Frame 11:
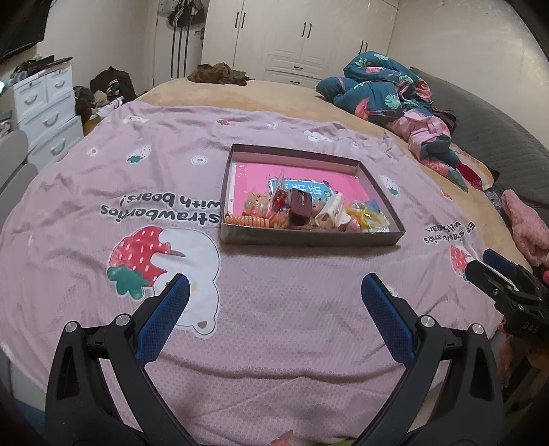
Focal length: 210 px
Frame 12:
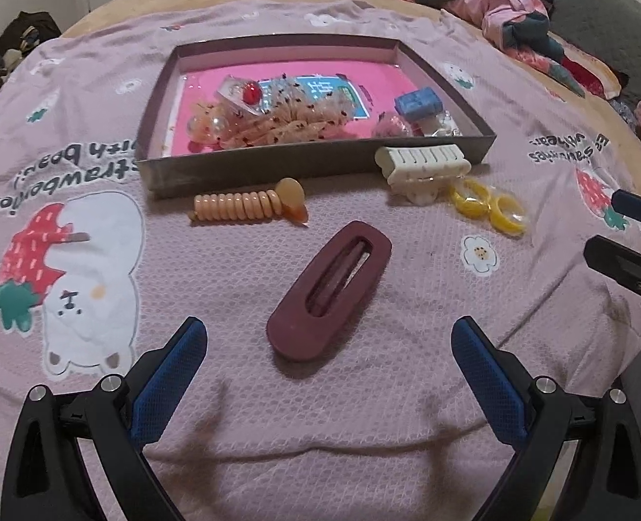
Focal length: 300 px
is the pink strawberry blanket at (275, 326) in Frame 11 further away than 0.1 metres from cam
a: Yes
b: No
a: Yes
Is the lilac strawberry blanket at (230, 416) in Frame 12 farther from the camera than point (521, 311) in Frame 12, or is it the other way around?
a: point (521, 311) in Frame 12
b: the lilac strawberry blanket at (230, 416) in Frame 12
a: point (521, 311) in Frame 12
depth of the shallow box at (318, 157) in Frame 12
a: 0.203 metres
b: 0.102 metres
a: 0.203 metres
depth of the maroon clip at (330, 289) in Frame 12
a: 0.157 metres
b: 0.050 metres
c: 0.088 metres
a: 0.157 metres
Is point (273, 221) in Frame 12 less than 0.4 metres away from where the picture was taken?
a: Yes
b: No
a: Yes
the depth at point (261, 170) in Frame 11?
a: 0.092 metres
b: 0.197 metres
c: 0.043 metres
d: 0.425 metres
d: 0.425 metres
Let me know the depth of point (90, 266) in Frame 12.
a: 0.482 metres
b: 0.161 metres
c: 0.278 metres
b: 0.161 metres
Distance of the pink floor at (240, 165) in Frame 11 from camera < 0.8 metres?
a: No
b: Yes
b: Yes
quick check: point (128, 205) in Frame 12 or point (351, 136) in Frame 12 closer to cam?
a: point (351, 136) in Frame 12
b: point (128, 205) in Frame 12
b: point (128, 205) in Frame 12
